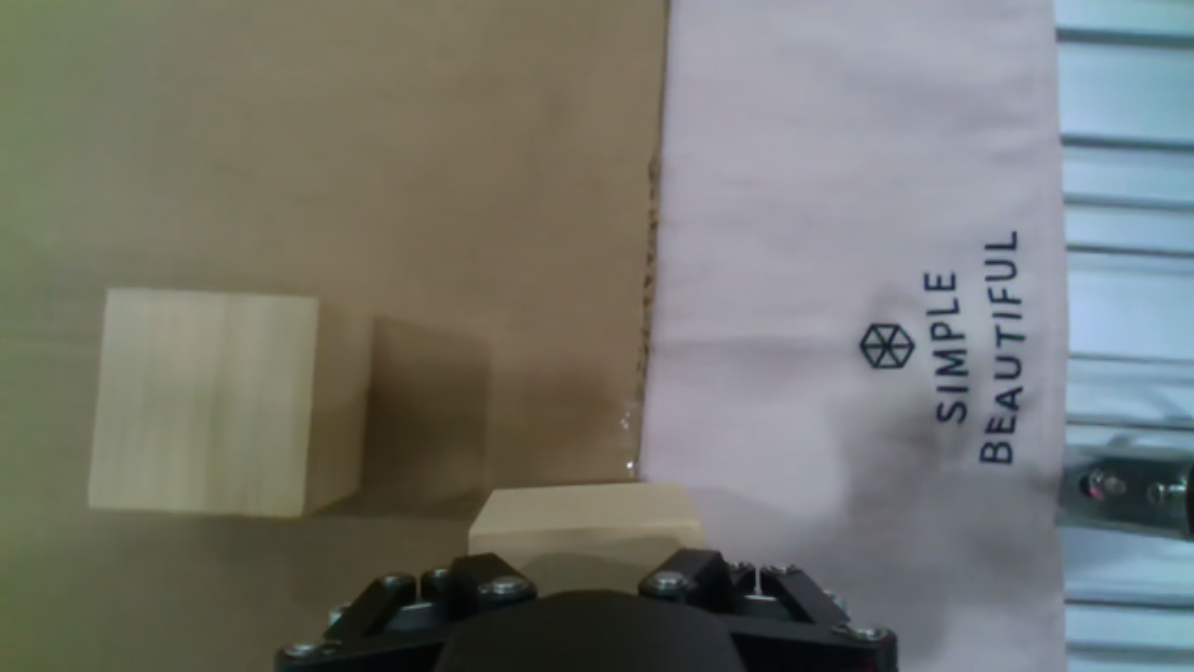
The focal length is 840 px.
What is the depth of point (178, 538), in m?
0.293
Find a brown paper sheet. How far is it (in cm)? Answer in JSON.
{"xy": [375, 155], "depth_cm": 30.2}
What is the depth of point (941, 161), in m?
0.307
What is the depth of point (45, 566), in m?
0.292
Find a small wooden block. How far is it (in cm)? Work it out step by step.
Pixel: (234, 370)
Opposite edges: (100, 397), (364, 411)
Size in the image = sqrt((364 - 100)**2 + (411 - 397)**2) = 264 px
Physical size ~ 7.7 cm
Depth = focal length * physical size / size in the image = 840 * 7.7 / 264 = 24.5 cm
